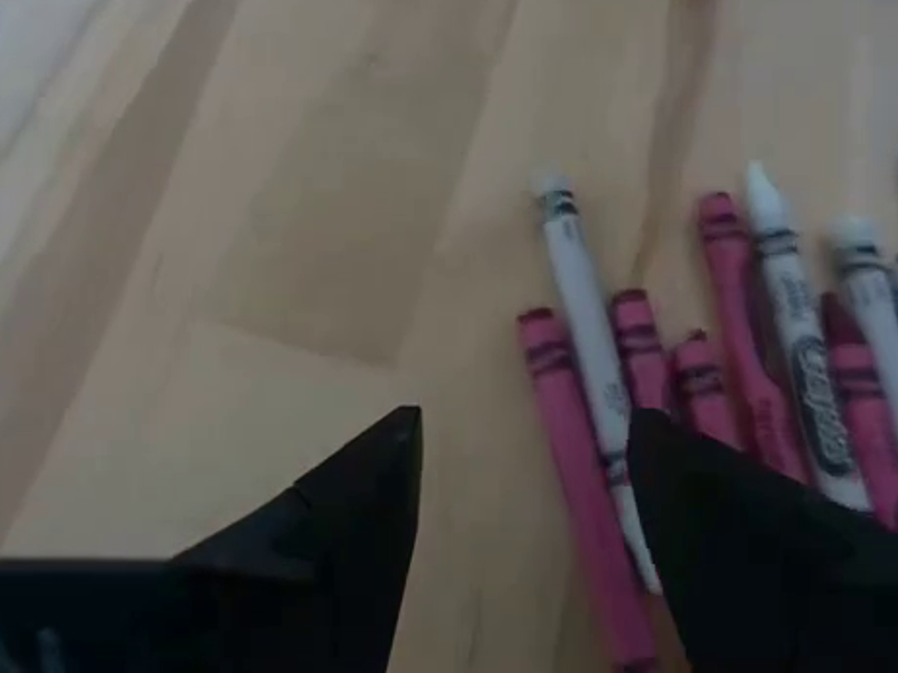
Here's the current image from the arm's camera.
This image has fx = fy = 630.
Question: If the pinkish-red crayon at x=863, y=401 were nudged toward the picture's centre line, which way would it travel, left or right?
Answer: left

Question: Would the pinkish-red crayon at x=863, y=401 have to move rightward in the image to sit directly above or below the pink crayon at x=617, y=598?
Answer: no

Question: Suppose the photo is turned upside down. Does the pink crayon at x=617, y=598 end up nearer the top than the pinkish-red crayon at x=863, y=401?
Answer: yes

